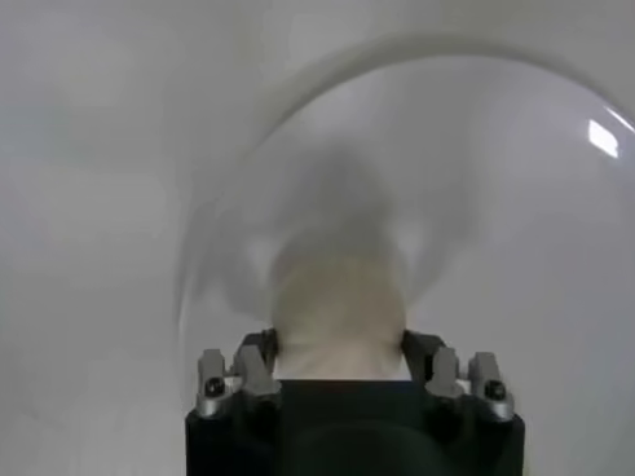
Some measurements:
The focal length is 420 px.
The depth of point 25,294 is 231 mm.
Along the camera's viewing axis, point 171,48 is 237 mm out.
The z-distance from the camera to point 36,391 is 232 mm.
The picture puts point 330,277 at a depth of 239 mm.
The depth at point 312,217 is 235 mm.
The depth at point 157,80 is 236 mm.
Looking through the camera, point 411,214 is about 245 mm away.
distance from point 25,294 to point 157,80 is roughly 138 mm
